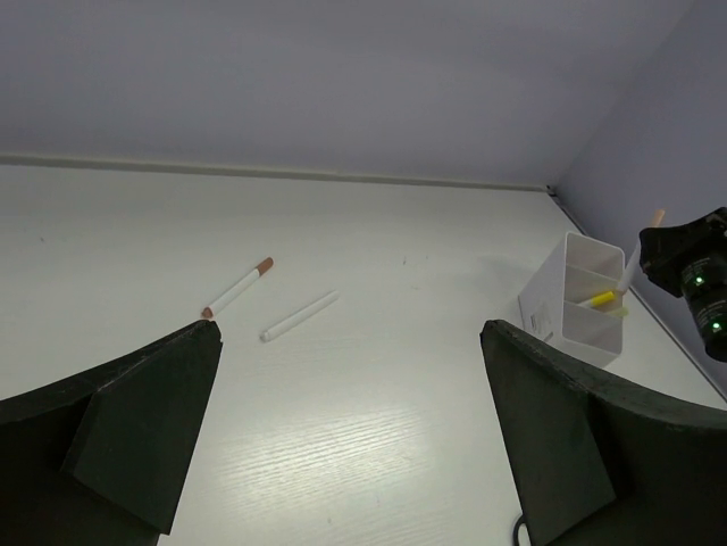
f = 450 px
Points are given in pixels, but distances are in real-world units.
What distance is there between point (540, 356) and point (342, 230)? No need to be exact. 59 centimeters
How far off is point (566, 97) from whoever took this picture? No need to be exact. 85 centimeters
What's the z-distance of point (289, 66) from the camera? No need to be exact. 64 centimeters
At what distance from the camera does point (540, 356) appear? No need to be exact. 11 centimeters
